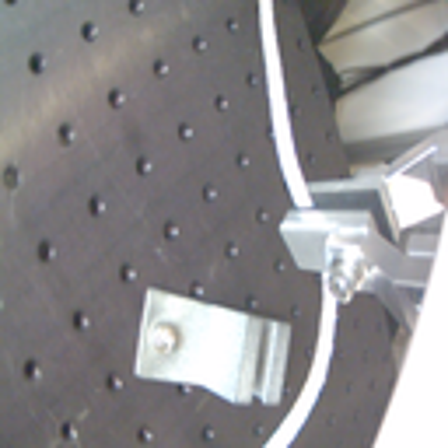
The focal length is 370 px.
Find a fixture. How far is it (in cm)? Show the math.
Pixel: (215, 348)
Edges: (142, 332), (285, 369)
Apparent size = sqrt((285 - 142)^2 + (369 - 332)^2) = 148 px
Actual size: about 6.5 cm
Depth = focal length * actual size / apparent size = 370 * 6.5 / 148 = 16.2 cm
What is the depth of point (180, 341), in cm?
15.9
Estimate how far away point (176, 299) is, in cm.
15.9
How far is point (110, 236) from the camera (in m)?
0.144
